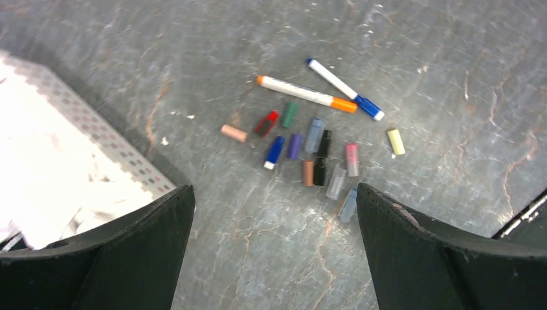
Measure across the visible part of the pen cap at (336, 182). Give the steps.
True span ≈ 4.0 cm
Endpoints: (331, 198), (342, 168)
Apparent span = √((342 − 331)² + (198 − 168)²) = 32 px
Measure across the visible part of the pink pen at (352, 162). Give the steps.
True span ≈ 3.9 cm
Endpoints: (351, 144), (353, 176)
Apparent span = √((353 − 351)² + (176 − 144)²) = 32 px
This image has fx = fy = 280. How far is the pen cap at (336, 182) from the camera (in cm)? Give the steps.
Distance from the camera = focal length × true span / apparent span = 280 × 4.0 / 32 = 35.0 cm
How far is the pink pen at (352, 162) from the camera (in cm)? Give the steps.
Distance from the camera = focal length × true span / apparent span = 280 × 3.9 / 32 = 34.1 cm
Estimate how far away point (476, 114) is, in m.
0.333
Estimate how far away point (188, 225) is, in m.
0.135
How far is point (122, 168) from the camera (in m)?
0.285
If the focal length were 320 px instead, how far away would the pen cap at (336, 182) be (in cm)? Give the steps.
Distance from the camera = focal length × true span / apparent span = 320 × 4.0 / 32 = 40.0 cm
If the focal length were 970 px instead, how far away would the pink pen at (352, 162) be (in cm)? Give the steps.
Distance from the camera = focal length × true span / apparent span = 970 × 3.9 / 32 = 118.2 cm
